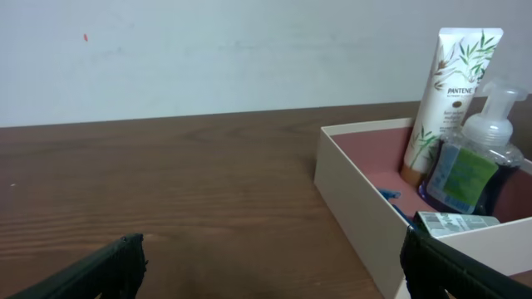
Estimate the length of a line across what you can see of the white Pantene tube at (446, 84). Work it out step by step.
Real span ≈ 20.6 cm
Edges: (403, 178), (473, 28)
Span in the image = √((473 − 403)² + (178 − 28)²) = 166 px
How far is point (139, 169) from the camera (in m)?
0.429
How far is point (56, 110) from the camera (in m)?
0.553
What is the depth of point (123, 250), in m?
0.084
